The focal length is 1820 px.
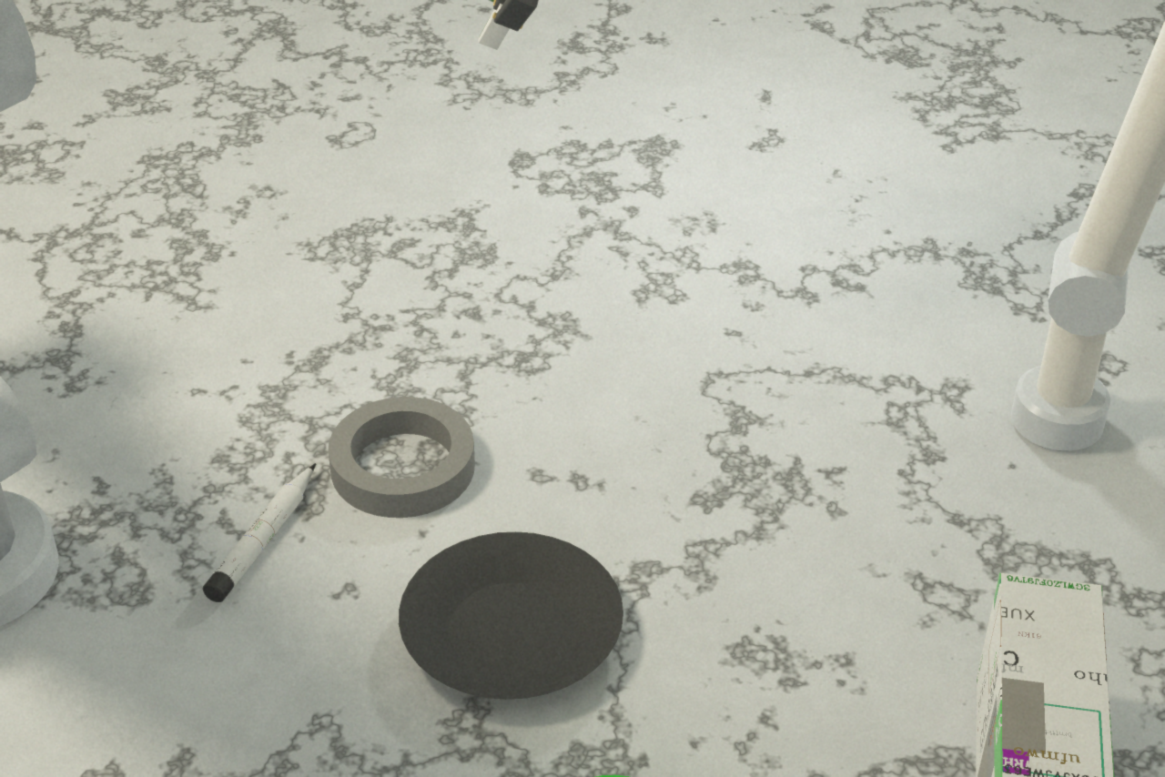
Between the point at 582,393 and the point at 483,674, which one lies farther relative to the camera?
the point at 582,393

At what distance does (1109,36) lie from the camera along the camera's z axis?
1886 mm

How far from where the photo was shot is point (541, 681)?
47.68 inches

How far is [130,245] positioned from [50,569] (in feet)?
1.344

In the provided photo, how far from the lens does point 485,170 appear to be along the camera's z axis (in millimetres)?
1695

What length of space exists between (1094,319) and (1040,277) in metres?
0.256

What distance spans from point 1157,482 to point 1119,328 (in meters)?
0.187

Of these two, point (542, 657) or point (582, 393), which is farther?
point (582, 393)

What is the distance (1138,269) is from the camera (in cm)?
158.1

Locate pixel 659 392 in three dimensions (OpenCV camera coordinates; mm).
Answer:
(62, 3, 1455)

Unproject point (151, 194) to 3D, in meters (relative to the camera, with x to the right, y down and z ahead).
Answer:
(-0.394, -0.178, 1.664)

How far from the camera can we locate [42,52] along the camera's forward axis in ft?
6.090

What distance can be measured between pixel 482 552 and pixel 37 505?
1.061ft

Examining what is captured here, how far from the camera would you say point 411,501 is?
4.385 feet

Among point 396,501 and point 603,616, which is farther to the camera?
point 396,501

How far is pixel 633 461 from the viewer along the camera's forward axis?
54.84 inches

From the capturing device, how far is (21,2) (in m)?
1.935
